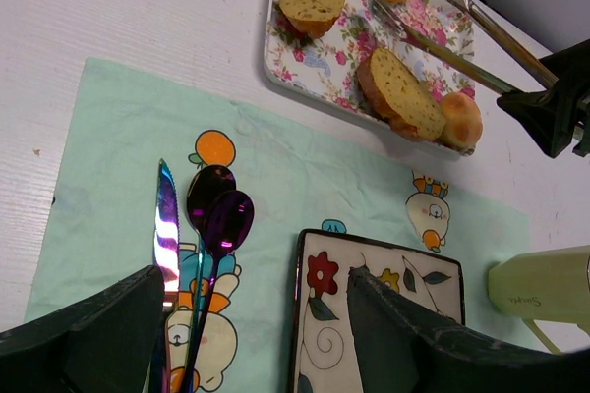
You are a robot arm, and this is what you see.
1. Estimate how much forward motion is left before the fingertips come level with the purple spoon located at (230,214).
The purple spoon located at (230,214) is 11.6 centimeters ahead.
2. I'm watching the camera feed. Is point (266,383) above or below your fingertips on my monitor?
In the image, point (266,383) is below the fingertips.
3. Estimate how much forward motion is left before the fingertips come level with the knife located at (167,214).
The knife located at (167,214) is 11.7 centimeters ahead.
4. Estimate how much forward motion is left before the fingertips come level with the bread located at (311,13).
The bread located at (311,13) is 29.4 centimeters ahead.
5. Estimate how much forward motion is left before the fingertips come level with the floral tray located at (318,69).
The floral tray located at (318,69) is 29.3 centimeters ahead.
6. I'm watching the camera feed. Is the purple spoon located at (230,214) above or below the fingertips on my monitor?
The purple spoon located at (230,214) appears above the fingertips in the image.
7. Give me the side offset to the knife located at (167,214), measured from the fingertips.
7.3 centimeters left, approximately.
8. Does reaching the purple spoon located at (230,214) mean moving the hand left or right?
I'm going with left.
